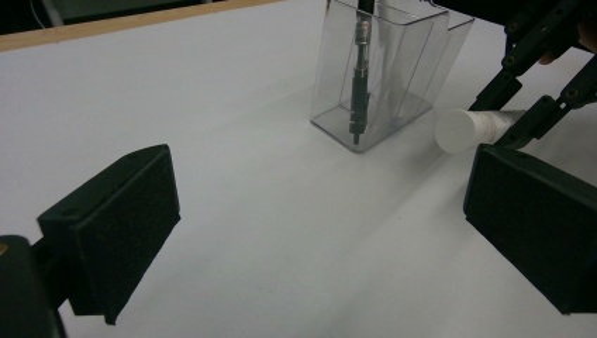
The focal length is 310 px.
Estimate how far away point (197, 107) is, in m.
0.277
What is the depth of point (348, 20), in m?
0.196
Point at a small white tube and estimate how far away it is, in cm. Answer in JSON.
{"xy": [466, 128], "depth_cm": 17.8}
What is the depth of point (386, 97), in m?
0.216
